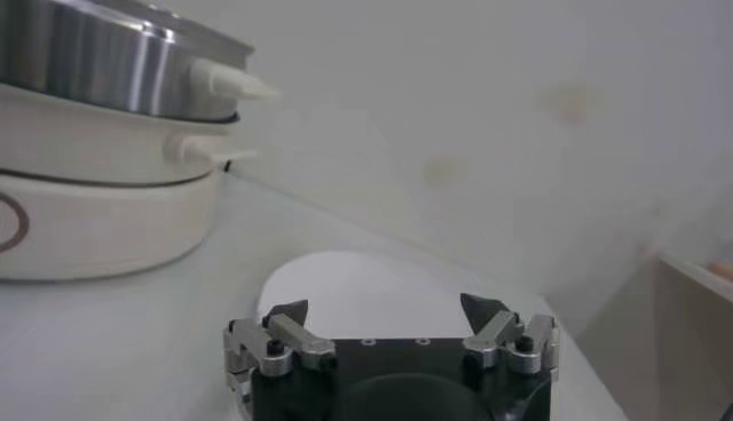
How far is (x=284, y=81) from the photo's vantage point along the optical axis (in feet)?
2.092

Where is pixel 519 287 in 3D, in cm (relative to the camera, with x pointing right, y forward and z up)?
(27.0, 67.8, -12.6)

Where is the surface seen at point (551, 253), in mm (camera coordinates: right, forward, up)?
(318, 657, -63)

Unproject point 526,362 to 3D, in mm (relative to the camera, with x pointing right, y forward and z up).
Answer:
(62, 148, -57)

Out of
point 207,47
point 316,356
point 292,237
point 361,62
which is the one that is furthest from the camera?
point 361,62

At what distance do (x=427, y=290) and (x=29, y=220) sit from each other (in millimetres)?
401

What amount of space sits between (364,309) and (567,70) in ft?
1.574

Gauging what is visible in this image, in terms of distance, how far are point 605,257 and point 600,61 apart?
1.058ft

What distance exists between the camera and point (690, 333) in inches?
25.90

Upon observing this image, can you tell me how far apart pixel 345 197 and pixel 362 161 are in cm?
7.0

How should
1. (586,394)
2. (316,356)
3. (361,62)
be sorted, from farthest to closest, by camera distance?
(361,62), (586,394), (316,356)

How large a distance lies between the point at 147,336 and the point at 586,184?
2.105 ft

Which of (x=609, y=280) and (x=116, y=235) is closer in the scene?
(x=116, y=235)

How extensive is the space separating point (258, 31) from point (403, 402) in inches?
25.76

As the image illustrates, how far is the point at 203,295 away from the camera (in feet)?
1.150

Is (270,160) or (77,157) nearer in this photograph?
(77,157)

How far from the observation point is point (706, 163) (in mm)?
587

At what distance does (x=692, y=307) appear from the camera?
0.646 m

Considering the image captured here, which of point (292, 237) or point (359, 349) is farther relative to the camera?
point (292, 237)

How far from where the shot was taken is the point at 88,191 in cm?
27.6

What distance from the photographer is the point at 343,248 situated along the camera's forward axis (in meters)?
0.560

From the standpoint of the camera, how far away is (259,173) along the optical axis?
68.0 cm

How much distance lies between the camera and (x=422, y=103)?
61.7 centimetres
